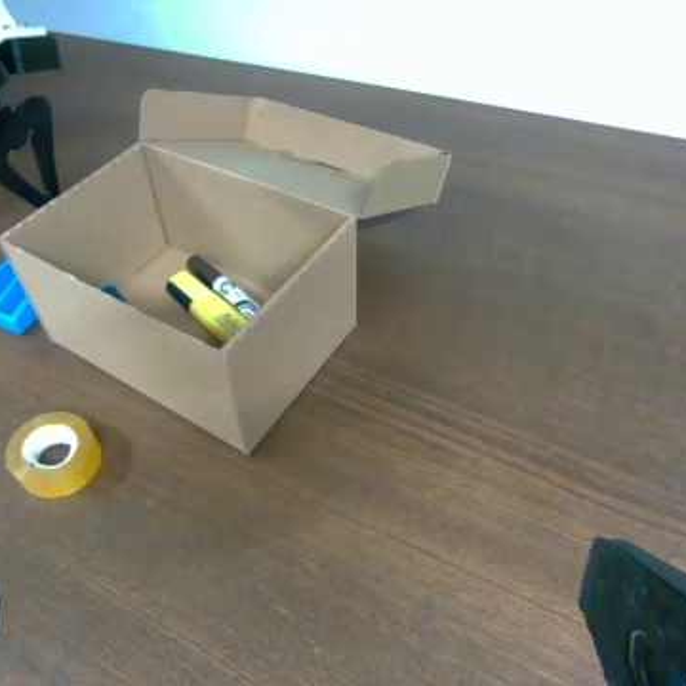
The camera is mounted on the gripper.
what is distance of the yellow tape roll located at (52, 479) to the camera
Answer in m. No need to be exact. 0.38m.
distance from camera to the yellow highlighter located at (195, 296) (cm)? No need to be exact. 48cm.
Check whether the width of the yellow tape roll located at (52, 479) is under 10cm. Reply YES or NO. YES.
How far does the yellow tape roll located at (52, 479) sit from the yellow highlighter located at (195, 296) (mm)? 170mm.
